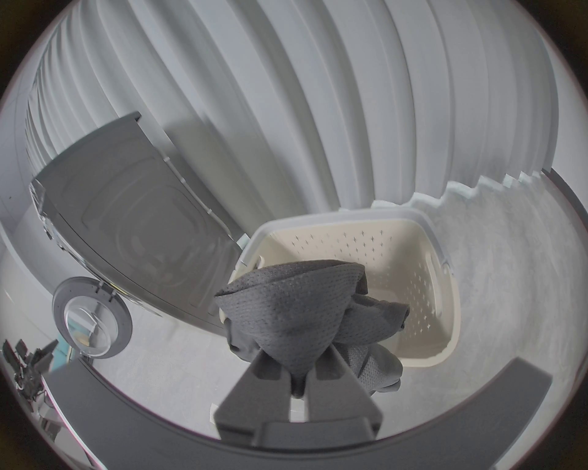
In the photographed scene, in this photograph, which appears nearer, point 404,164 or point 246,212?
point 404,164

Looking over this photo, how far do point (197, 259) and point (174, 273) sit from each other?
0.101m

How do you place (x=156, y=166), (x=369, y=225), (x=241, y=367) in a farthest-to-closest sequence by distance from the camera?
(x=241, y=367) → (x=156, y=166) → (x=369, y=225)

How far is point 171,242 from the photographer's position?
41.7cm

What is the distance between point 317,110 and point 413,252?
0.535 m

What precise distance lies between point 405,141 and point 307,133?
36.4cm

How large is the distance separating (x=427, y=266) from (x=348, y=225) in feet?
0.569

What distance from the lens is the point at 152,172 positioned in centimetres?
37.4

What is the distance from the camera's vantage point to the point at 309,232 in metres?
0.380

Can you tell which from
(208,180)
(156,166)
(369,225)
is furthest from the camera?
(208,180)

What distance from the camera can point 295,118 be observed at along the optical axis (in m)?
0.465

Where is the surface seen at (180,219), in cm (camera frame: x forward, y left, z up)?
(46.1, 38.0, 5.0)

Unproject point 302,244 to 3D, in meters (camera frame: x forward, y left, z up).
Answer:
(0.419, -0.019, -0.028)

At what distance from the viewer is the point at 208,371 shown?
1.657 ft

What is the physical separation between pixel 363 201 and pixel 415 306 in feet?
1.662

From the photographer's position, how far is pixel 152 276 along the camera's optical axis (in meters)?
0.336

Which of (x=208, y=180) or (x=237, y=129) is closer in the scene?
(x=237, y=129)

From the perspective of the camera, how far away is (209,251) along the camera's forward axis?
0.548m

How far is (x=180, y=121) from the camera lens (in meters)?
0.475

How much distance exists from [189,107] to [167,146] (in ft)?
0.633

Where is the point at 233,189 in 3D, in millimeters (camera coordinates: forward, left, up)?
(731, 299, 216)

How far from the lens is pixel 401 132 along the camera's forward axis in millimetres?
438

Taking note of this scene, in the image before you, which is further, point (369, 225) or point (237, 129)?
point (237, 129)
